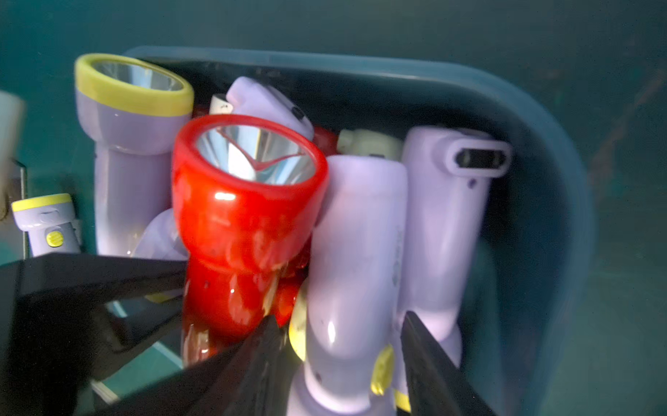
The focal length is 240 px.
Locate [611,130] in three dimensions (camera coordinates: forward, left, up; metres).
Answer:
(0.111, -0.127, 0.033)

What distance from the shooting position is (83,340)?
3.96 inches

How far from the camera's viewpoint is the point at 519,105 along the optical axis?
7.1cm

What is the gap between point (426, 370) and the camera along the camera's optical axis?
7.5cm

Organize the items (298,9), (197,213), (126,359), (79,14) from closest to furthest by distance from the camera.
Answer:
(197,213) < (126,359) < (298,9) < (79,14)

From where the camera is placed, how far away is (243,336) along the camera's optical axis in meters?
0.087

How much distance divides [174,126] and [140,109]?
14mm

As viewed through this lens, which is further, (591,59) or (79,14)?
(79,14)

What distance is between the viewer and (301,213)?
0.075m

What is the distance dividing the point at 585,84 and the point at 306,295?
0.157m

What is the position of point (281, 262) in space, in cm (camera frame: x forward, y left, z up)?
(7.9, 1.7, -1.6)

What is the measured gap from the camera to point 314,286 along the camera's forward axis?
0.094m

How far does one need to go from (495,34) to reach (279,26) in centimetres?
13.2

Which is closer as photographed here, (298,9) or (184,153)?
(184,153)

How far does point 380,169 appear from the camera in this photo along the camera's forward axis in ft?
0.287

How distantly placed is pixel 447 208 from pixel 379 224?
0.028 metres

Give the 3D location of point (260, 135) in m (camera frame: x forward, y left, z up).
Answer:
(0.090, 0.027, 0.025)

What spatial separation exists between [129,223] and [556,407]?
25.2 cm

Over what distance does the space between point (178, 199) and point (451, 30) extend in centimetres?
15.0

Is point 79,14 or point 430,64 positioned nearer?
point 430,64

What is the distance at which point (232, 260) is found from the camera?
0.072m

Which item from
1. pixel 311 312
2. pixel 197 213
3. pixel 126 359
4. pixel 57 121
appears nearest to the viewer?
pixel 197 213

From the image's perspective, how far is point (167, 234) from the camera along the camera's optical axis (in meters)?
0.124
